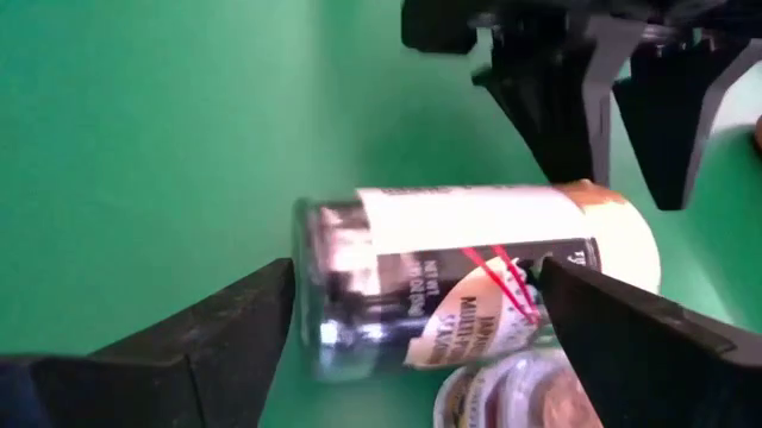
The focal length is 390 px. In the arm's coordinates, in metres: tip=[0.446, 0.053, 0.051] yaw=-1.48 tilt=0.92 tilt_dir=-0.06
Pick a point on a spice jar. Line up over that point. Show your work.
Spice jar: pixel (464, 255)
Going straight down, the gripper lands at: (416, 278)
Offset right in the image ≈ 0.010 m
Offset up in the image ≈ 0.004 m
Image right, in the arm's axes = (cos(yaw), sin(yaw)) = (cos(-1.48), sin(-1.48)) = (0.091, -0.996)
Image up, in the arm's axes = (-sin(yaw), cos(yaw)) = (0.996, 0.091)
Move = offset right * image right + offset up * image up = 0.010 * (0.091, -0.996) + 0.004 * (0.996, 0.091) = (0.005, -0.010) m
Target = tip + move = (0.446, 0.053) + (0.005, -0.010) = (0.451, 0.043) m
Distance to move = sqrt(0.005^2 + (-0.010)^2) = 0.011 m
Lined up before the move (within 0.02 m)? 0.011 < 0.02, so yes
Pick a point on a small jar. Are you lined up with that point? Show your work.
Small jar: pixel (512, 392)
Going straight down, the gripper lands at: (416, 278)
Offset right in the image ≈ 0.032 m
Offset up in the image ≈ -0.028 m
Image right, in the arm's axes = (cos(yaw), sin(yaw)) = (cos(-1.48), sin(-1.48)) = (0.091, -0.996)
Image up, in the arm's axes = (-sin(yaw), cos(yaw)) = (0.996, 0.091)
Move = offset right * image right + offset up * image up = 0.032 * (0.091, -0.996) + (-0.028) * (0.996, 0.091) = (-0.025, -0.034) m
Target = tip + move = (0.446, 0.053) + (-0.025, -0.034) = (0.421, 0.019) m
Distance to move = sqrt((-0.025)^2 + (-0.034)^2) = 0.042 m
Lined up (within 0.02 m)? 0.042 >= 0.02, so no
